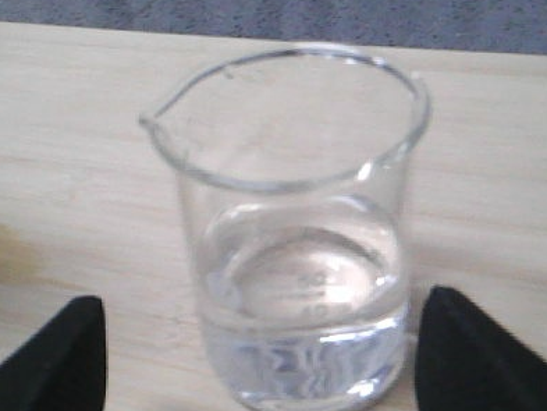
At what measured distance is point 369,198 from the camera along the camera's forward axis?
0.549ft

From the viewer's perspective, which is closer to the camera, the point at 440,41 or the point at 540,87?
the point at 540,87

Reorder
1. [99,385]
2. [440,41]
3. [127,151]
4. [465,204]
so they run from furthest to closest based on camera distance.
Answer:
[440,41], [127,151], [465,204], [99,385]

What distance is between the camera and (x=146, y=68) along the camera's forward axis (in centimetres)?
26.6

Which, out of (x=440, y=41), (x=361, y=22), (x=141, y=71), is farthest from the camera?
(x=361, y=22)

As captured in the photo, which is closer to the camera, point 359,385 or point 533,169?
point 359,385

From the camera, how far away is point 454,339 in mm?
101

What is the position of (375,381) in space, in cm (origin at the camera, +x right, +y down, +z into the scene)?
(2.1, 3.5, 14.2)

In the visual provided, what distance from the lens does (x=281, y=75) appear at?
0.618 feet

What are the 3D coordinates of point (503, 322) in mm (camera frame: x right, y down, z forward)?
(50, 25, 152)

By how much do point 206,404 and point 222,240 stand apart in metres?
0.037

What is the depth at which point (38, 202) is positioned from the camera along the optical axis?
0.662ft

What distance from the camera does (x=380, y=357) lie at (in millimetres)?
145

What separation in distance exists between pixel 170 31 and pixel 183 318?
213 millimetres

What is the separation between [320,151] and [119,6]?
0.212m

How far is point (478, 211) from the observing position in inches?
7.15

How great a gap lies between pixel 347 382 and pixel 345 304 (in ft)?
0.052

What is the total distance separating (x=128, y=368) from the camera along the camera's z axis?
150mm

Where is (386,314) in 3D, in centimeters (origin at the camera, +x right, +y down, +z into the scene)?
(2.5, 2.3, 15.1)

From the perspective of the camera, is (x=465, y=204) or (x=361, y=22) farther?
(x=361, y=22)

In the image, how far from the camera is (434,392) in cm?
11.0

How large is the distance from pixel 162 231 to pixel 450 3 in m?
0.218
